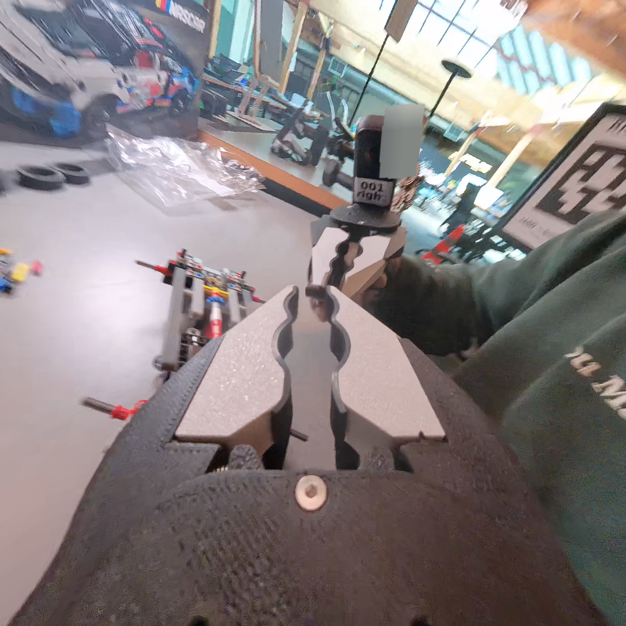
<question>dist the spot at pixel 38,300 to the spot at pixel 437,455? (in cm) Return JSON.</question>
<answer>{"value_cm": 30.9}</answer>
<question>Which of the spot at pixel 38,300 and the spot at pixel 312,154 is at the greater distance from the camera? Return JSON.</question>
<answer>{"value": "spot at pixel 312,154"}</answer>
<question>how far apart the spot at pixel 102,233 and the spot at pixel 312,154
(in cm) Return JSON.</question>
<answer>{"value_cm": 74.2}</answer>
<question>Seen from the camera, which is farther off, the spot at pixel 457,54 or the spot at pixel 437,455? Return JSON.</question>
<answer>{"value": "spot at pixel 457,54"}</answer>
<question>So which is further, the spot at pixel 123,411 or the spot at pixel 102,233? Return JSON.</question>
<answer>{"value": "spot at pixel 102,233"}</answer>
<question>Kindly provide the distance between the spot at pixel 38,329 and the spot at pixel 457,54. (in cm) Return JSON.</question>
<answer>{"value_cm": 646.6}</answer>
